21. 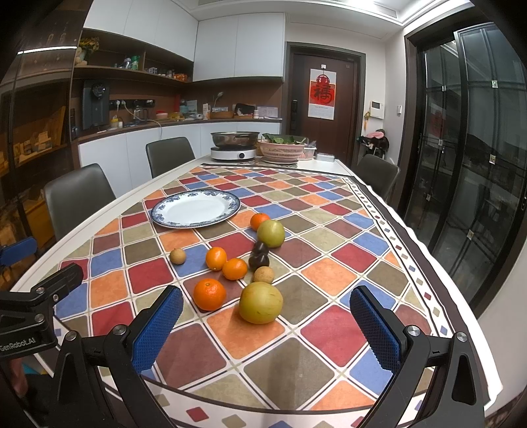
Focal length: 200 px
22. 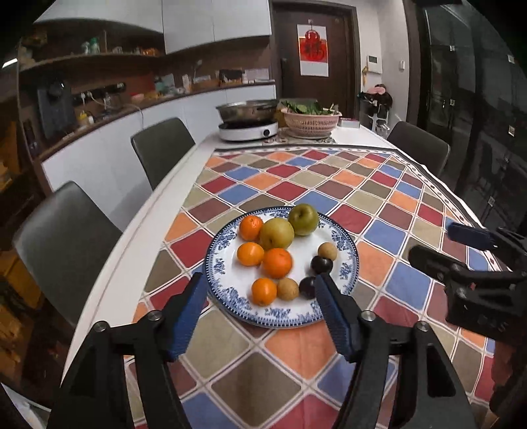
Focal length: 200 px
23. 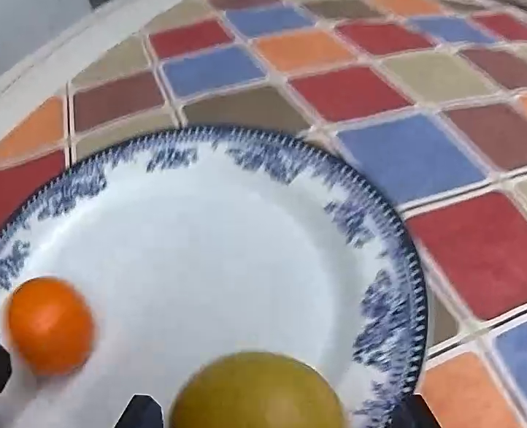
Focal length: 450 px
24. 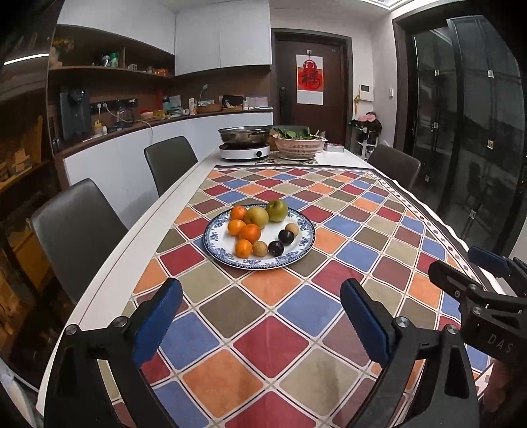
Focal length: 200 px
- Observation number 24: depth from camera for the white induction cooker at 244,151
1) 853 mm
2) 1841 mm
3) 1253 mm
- 1)
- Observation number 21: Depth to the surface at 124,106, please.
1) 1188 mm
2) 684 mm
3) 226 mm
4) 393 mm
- 1)
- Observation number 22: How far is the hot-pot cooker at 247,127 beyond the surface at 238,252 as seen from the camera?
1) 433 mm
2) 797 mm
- 1)
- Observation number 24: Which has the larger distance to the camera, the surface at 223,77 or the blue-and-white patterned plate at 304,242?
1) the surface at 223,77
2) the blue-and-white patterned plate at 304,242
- 1)
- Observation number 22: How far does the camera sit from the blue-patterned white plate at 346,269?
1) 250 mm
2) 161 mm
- 1)
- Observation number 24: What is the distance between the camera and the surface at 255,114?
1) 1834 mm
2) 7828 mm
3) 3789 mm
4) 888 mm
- 1)
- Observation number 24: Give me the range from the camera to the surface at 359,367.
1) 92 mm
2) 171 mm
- 2)
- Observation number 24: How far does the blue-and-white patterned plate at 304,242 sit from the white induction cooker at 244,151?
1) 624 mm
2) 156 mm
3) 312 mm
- 1)
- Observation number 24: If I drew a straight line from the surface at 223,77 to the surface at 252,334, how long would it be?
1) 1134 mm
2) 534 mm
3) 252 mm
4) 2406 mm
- 4)
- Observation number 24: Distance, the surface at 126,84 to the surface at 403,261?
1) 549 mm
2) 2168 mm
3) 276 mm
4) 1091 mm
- 2)
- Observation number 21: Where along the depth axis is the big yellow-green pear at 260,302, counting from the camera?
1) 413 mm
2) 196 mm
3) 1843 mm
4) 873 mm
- 2)
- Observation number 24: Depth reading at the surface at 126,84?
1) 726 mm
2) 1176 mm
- 2)
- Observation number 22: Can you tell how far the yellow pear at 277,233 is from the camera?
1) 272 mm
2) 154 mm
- 1)
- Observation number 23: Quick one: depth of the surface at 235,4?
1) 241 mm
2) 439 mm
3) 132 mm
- 2)
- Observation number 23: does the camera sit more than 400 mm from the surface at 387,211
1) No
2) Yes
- 1)
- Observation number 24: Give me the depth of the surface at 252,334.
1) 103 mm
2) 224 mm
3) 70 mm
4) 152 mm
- 2)
